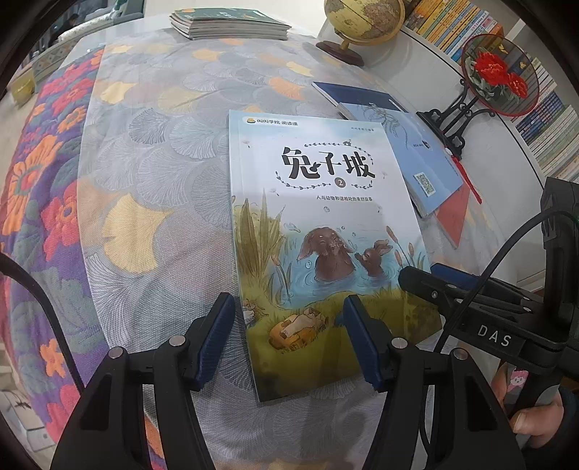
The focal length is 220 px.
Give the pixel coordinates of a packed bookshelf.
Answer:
[543,108]

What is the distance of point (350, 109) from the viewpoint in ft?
0.77

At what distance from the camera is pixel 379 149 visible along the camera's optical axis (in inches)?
8.47

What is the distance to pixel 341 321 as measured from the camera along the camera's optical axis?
0.14 m

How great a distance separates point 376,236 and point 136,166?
201mm

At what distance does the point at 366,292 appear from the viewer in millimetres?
152

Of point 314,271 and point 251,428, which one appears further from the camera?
point 314,271

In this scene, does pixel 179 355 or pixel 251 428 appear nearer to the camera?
pixel 179 355

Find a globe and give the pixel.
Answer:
[362,21]

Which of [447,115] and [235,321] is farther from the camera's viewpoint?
[447,115]

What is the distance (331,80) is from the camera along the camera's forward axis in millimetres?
293

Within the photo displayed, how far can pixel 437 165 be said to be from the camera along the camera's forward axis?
0.27 metres

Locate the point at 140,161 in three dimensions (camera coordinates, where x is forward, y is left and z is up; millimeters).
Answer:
(140, 115, 63)

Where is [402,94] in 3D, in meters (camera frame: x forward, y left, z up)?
(0.439, -0.307, 0.391)

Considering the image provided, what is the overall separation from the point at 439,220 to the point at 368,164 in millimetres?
119

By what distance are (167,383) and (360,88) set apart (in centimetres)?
44.4

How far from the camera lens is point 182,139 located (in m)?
0.16

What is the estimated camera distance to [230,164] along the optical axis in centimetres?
16.4

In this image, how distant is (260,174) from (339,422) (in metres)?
0.20

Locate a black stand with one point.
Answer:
(462, 118)
